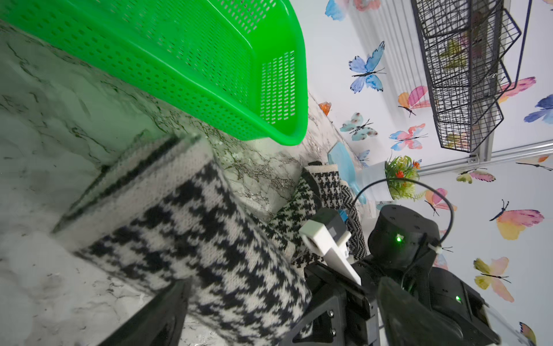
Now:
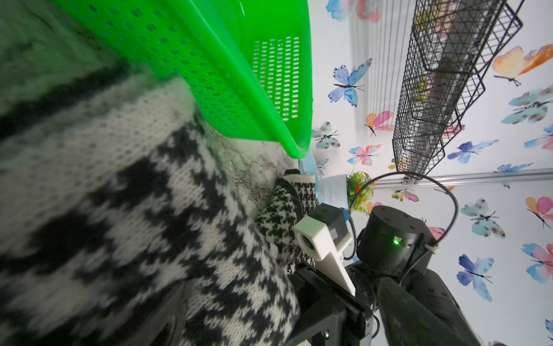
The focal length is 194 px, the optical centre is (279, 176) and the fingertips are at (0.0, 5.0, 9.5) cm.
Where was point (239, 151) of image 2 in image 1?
[256, 150]
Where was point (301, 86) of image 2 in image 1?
[297, 89]
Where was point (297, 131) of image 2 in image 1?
[294, 126]
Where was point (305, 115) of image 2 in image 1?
[300, 111]
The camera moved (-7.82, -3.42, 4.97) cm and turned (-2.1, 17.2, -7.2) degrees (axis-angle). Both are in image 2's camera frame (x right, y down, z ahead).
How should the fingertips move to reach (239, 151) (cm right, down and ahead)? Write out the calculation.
In image 1: (256, 150)
Lens distortion: small
With the camera's turn undone = (256, 150) rotated by (2.1, -17.2, 7.2) degrees = (197, 133)
Parallax in x = 197 - 239 = -42 px
Pixels from centre = 197 - 279 = -82 px
Depth = (focal length * move right - pixels from centre * move ahead) / parallax = (194 * (-7.82) - (-82) * 4.97) / (-42) = (-1517.08 - (-407.54)) / (-42) = -1109.54 / (-42) = 26.4 cm
Right of the camera ≈ -5.4 cm
Down from the camera ≈ -3.1 cm
From the fingertips = (right, down, depth) - fingertips = (-5.4, -3.1, 26.4) - (0.0, 5.0, 9.5) = (-5.4, -8.1, 16.9) cm
Between the fingers? no
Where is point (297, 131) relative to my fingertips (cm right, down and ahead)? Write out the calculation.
In image 1: (294, 126)
Lens distortion: small
With the camera's turn undone = (294, 126) rotated by (2.1, -17.2, 7.2) degrees = (242, 116)
Parallax in x = 242 - 297 = -55 px
Pixels from centre = 242 - 279 = -37 px
Depth = (focal length * move right - pixels from centre * move ahead) / parallax = (194 * (-7.82) - (-37) * 4.97) / (-55) = (-1517.08 - (-183.89)) / (-55) = -1333.19 / (-55) = 24.2 cm
Right of the camera ≈ 2.3 cm
Down from the camera ≈ -5.3 cm
From the fingertips = (right, down, depth) - fingertips = (2.3, -5.3, 24.2) - (0.0, 5.0, 9.5) = (2.3, -10.3, 14.7) cm
Between the fingers? no
